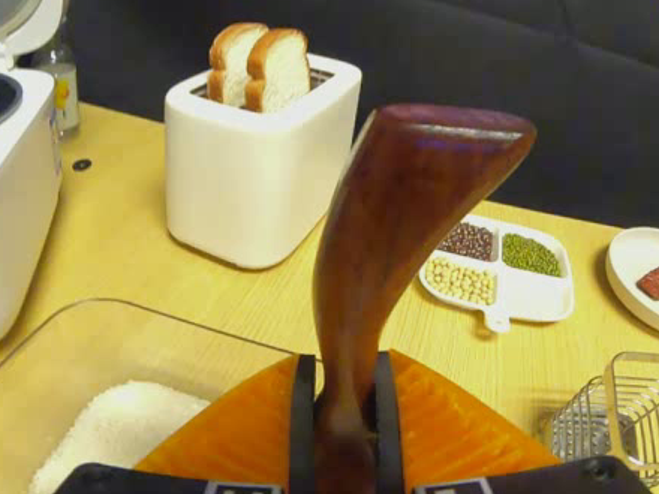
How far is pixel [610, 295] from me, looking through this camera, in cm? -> 43.7 cm.
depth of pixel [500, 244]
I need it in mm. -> 480 mm.
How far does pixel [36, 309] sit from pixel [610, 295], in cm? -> 52.8 cm.
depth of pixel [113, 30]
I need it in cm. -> 62.9 cm.
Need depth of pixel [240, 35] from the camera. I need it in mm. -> 357 mm.
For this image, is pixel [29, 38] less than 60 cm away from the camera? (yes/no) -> Yes.
